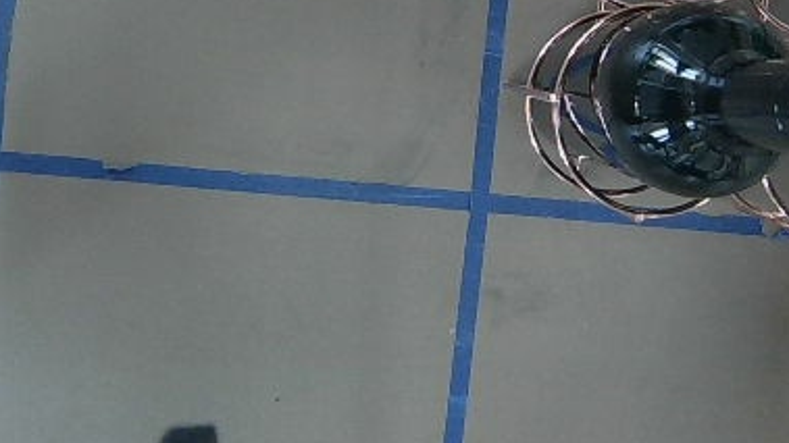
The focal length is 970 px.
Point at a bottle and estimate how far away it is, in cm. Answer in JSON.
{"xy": [688, 94], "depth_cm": 32.8}
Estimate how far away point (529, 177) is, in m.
0.504
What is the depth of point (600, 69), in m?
0.370
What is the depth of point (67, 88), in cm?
47.9
